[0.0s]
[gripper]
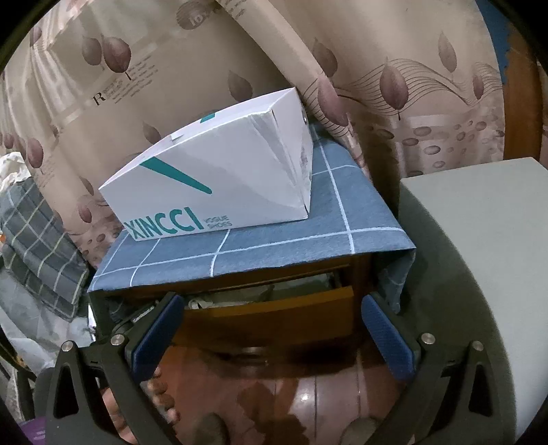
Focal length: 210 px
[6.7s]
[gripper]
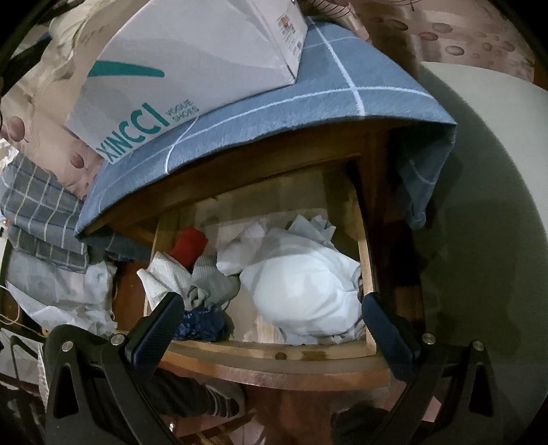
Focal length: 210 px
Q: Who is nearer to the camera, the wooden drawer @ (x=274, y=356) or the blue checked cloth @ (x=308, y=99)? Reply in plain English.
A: The blue checked cloth is nearer the lens.
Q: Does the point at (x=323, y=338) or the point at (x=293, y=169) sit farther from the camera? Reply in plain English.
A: That's the point at (x=323, y=338).
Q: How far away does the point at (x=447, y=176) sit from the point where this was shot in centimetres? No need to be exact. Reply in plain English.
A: Maybe 18cm.
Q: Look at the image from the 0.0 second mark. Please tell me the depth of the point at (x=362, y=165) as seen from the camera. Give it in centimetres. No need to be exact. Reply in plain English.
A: I'd estimate 35cm.
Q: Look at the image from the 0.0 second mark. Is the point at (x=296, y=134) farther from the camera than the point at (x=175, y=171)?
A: yes
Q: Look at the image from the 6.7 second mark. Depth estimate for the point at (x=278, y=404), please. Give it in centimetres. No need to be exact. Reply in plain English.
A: Somewhere near 43cm.
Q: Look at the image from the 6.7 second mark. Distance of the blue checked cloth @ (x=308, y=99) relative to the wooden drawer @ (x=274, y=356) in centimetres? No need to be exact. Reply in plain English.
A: Close to 24cm.
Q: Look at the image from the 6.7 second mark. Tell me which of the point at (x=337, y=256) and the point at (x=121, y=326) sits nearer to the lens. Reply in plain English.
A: That's the point at (x=337, y=256).
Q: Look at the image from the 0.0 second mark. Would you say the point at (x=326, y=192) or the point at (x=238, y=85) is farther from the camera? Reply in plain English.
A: The point at (x=238, y=85) sits farther back.
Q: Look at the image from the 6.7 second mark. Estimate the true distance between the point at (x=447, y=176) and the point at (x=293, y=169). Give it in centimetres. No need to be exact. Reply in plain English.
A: I'd say 19cm.
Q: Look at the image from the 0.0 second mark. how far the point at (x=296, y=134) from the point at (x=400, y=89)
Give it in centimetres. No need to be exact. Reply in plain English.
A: Just about 27cm.
